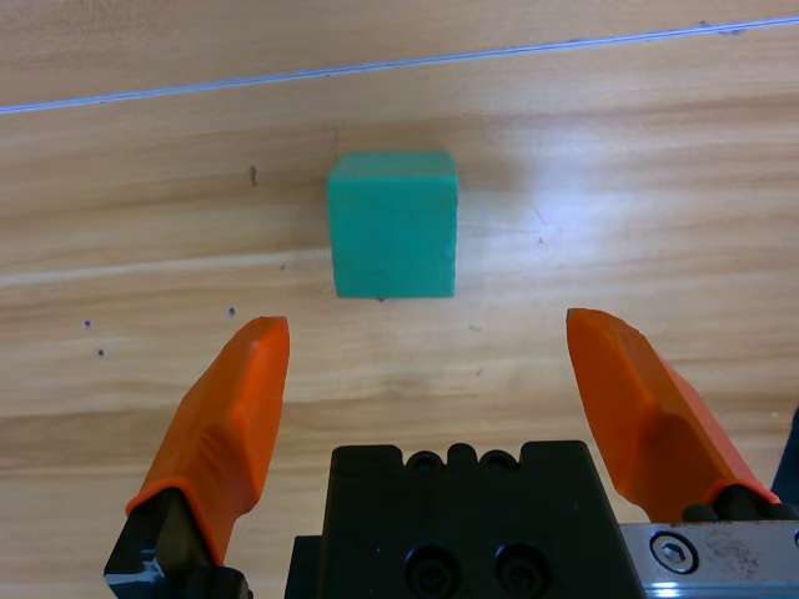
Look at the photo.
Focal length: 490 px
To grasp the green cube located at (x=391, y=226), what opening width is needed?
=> Roughly 4.0 centimetres.
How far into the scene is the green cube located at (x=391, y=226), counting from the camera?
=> I'd estimate 15.3 centimetres.
